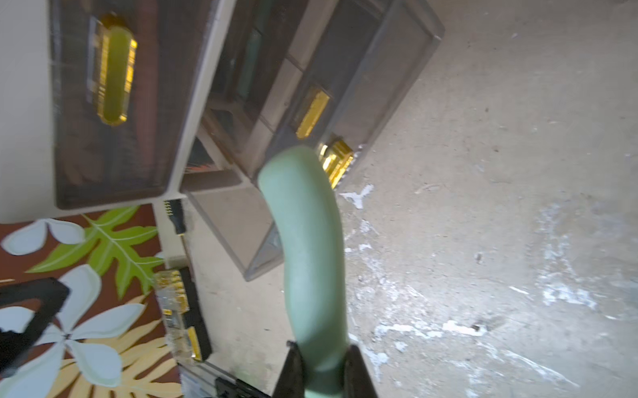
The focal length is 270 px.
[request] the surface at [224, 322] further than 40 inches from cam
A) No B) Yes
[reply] A)
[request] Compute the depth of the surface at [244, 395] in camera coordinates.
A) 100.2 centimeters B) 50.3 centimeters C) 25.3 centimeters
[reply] B)
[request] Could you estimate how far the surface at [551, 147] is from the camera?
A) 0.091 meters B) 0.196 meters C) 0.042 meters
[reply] B)
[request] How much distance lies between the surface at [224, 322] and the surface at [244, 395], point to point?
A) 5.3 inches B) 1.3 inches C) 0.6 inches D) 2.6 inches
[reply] A)
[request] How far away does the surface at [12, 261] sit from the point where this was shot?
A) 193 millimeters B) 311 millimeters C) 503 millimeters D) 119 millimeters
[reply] C)
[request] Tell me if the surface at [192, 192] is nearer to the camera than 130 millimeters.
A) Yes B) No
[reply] B)
